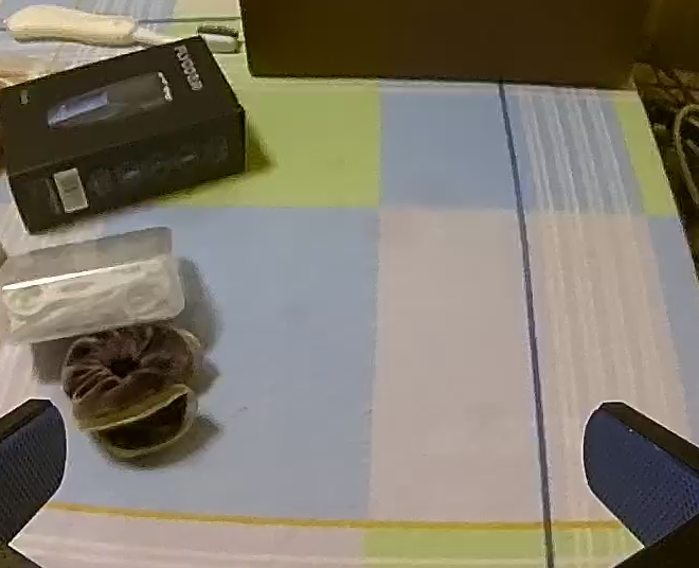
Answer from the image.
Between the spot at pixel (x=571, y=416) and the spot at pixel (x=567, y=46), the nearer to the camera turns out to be the spot at pixel (x=571, y=416).
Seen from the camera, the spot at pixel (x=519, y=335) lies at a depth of 0.37 m.
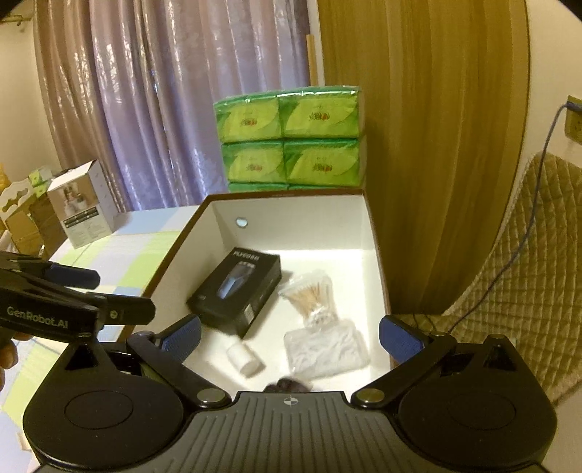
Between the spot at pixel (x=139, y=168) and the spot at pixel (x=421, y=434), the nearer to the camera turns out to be the spot at pixel (x=421, y=434).
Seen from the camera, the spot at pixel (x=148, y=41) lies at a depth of 0.94 m.
